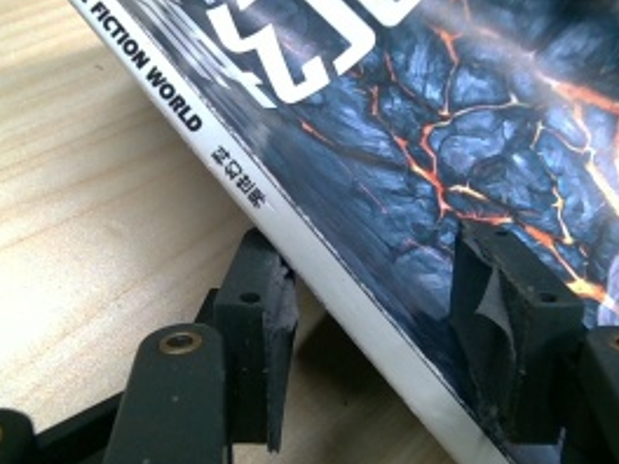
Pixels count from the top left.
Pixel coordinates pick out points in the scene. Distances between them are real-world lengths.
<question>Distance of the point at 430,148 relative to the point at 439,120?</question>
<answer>0.9 centimetres</answer>
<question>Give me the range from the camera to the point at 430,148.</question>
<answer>13.1 centimetres</answer>
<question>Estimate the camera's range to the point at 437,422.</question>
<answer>7.7 centimetres</answer>
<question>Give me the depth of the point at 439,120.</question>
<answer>13.3 centimetres</answer>
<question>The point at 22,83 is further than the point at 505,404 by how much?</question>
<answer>7.0 centimetres</answer>
